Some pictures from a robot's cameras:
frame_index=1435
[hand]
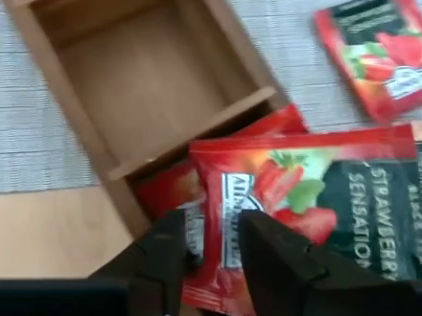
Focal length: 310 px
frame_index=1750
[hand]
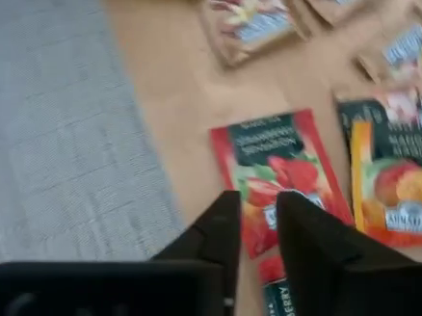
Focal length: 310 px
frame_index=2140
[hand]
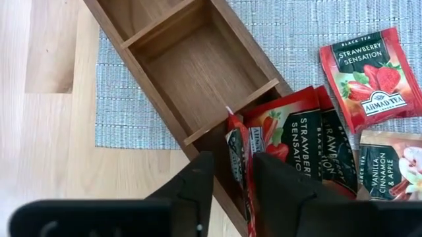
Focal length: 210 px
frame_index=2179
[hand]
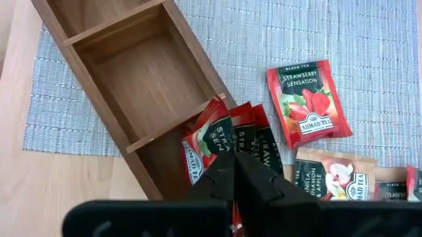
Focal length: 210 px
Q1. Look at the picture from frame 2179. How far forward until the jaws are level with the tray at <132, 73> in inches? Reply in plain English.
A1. Ignoring sideways offset, the tray at <132, 73> is ahead of the fingertips along the tool axis by 3.4 inches.

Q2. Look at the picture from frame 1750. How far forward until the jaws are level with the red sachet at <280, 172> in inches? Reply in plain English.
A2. Moving straight along its axis, the tool tip reaches the level of the red sachet at <280, 172> after 2.7 inches.

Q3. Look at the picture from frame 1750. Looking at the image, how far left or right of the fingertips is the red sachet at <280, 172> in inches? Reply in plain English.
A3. The off-center distance of the red sachet at <280, 172> from the gripper centerline is 0.8 inches to the right.

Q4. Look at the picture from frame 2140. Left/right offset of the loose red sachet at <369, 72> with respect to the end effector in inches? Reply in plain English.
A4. The TCP must translate sideways to align with the loose red sachet at <369, 72>, by 4.7 inches to the right.

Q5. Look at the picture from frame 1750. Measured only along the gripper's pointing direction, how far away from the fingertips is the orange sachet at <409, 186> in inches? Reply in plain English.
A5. The fingertips would come level with the orange sachet at <409, 186> after a forward move of 2.6 inches.

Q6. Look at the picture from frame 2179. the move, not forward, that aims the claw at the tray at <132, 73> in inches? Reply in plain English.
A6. Before approaching the tray at <132, 73>, the arm must first move 3.0 inches to the left and 1.2 inches up.

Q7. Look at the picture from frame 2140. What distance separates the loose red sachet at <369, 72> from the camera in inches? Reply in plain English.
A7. The loose red sachet at <369, 72> is at a depth of 6.8 inches.

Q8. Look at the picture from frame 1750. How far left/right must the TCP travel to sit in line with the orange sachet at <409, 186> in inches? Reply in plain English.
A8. The horizontal offset in the image from the tool tip to the orange sachet at <409, 186> is 3.8 inches to the right.

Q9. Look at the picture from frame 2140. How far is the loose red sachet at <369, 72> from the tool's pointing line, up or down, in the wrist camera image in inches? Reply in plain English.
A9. In the wrist camera image, the vertical offset of the loose red sachet at <369, 72> from the gripper's pointing line is 1.2 inches up.

